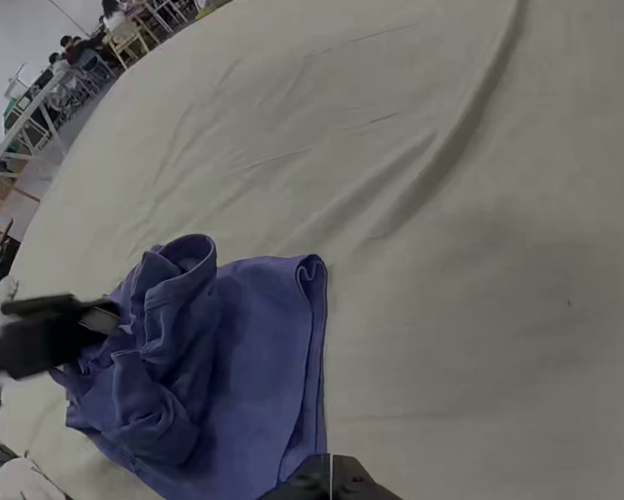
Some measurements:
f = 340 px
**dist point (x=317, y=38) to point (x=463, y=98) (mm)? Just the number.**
303

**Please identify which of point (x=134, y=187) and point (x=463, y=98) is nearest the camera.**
point (x=463, y=98)

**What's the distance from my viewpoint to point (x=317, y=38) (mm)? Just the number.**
479

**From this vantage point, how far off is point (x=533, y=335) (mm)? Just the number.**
166

